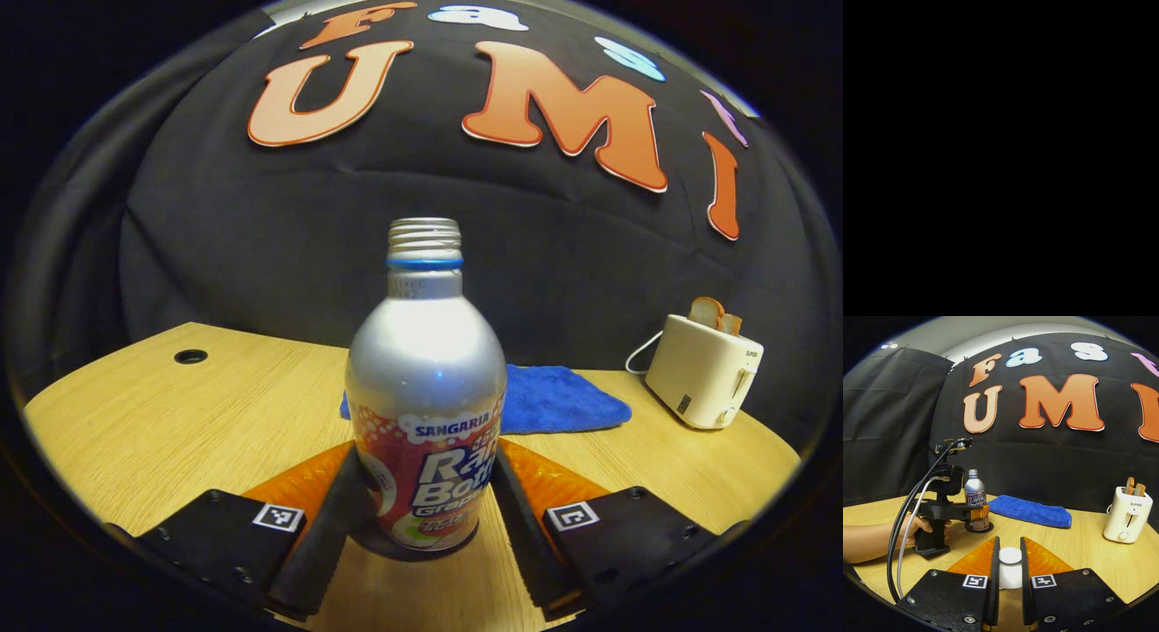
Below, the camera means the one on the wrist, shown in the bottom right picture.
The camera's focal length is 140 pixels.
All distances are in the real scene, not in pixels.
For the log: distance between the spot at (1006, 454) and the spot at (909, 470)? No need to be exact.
about 29 in
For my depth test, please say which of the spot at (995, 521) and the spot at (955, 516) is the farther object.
the spot at (995, 521)
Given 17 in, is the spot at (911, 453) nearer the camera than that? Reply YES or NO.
NO
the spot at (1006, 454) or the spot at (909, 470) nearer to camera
the spot at (1006, 454)
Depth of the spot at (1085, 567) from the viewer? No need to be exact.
about 8 in
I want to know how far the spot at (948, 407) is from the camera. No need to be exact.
about 36 in
